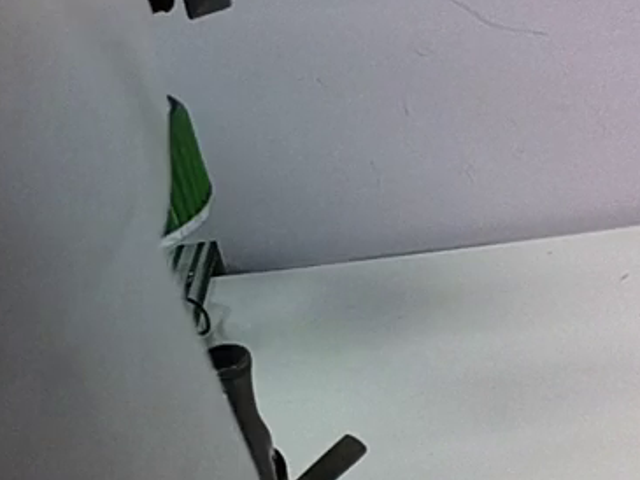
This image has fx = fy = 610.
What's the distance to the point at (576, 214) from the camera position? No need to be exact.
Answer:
Around 0.75 meters.
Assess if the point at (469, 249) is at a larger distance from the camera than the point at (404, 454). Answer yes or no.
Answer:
Yes.
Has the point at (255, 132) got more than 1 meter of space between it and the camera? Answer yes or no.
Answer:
No.
